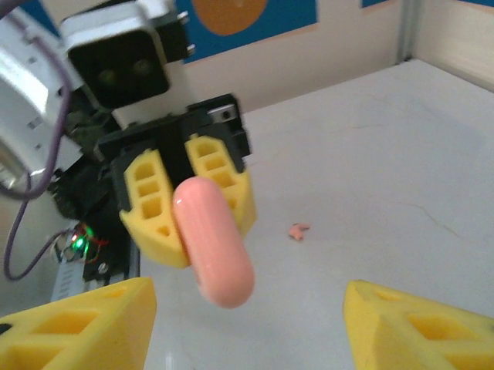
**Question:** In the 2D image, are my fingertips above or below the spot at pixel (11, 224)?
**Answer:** below

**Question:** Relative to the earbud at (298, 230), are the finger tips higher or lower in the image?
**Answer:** lower

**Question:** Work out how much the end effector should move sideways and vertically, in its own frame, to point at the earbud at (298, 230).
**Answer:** 7.0 cm right / 17.7 cm down

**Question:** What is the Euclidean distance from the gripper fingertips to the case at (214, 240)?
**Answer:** 3.3 cm

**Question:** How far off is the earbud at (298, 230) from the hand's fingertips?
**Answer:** 34.3 cm

